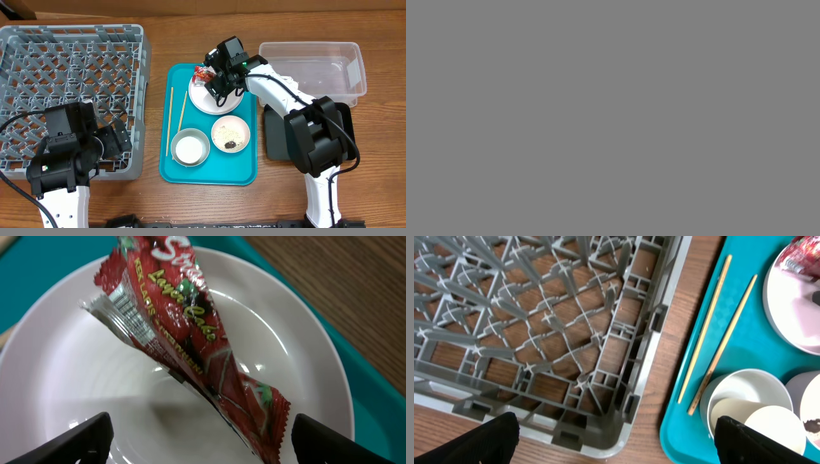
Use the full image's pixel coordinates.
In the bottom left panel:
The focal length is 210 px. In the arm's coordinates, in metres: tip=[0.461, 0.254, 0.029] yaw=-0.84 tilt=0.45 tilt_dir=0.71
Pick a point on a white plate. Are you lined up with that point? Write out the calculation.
White plate: at (77, 375)
Where the gripper would land: (200, 408)
Gap right in the image: about -0.073 m
Gap up in the image: about 0.019 m
Image right, in the arm's axes = (cos(yaw), sin(yaw)) = (cos(-0.84), sin(-0.84)) = (0.667, -0.745)
Image up, in the arm's axes = (-sin(yaw), cos(yaw)) = (0.745, 0.667)
Move = gap right * image right + gap up * image up = -0.073 * (0.667, -0.745) + 0.019 * (0.745, 0.667) = (-0.035, 0.067) m
New position = tip + move = (0.461, 0.254) + (-0.035, 0.067) = (0.426, 0.321) m
Length of the move = sqrt((-0.035)^2 + 0.067^2) = 0.076 m
Lined up (within 0.02 m)? 0.076 >= 0.02, so no
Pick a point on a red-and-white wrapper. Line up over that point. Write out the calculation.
Red-and-white wrapper: at (189, 331)
Where the gripper would land: (200, 408)
Gap right in the image: about -0.004 m
Gap up in the image: about 0.042 m
Image right, in the arm's axes = (cos(yaw), sin(yaw)) = (cos(-0.84), sin(-0.84)) = (0.667, -0.745)
Image up, in the arm's axes = (-sin(yaw), cos(yaw)) = (0.745, 0.667)
Move = gap right * image right + gap up * image up = -0.004 * (0.667, -0.745) + 0.042 * (0.745, 0.667) = (0.029, 0.031) m
New position = tip + move = (0.461, 0.254) + (0.029, 0.031) = (0.490, 0.285) m
Length of the move = sqrt(0.029^2 + 0.031^2) = 0.042 m
Lined up to begin with (within 0.02 m)? 0.042 >= 0.02, so no
